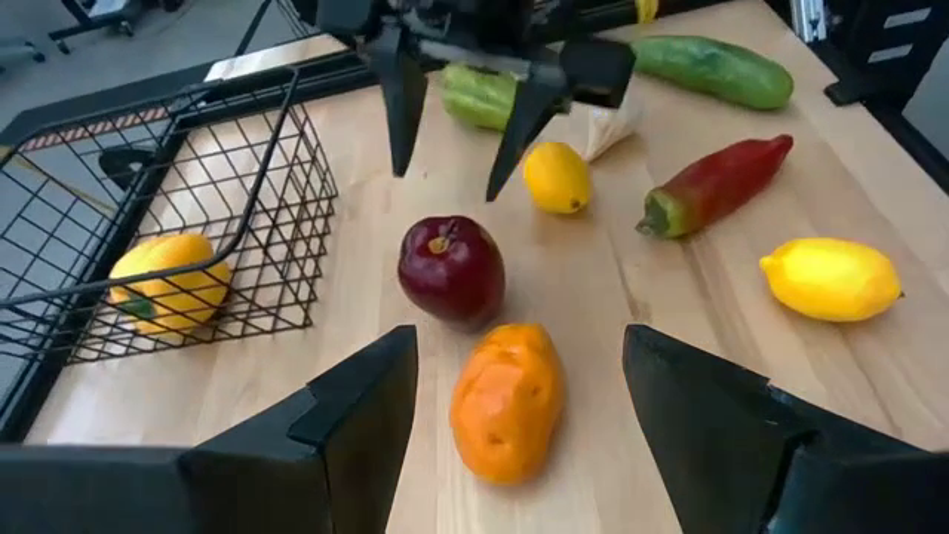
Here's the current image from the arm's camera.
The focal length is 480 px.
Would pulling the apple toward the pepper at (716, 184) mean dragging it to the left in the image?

No

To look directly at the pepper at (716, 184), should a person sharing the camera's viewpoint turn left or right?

Right

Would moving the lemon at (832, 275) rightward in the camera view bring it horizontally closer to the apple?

No

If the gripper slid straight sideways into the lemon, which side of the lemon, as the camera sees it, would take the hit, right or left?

Left

